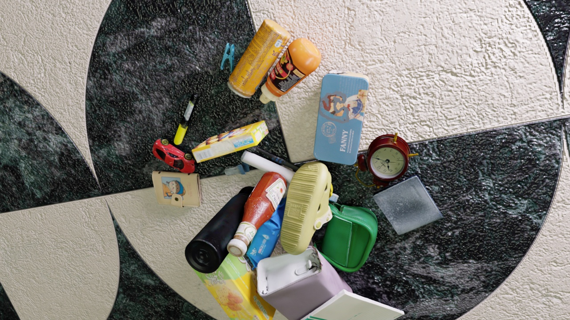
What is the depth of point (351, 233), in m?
0.83
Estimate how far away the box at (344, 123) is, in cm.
77.7
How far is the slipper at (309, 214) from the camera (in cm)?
81.8
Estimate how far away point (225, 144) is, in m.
0.82
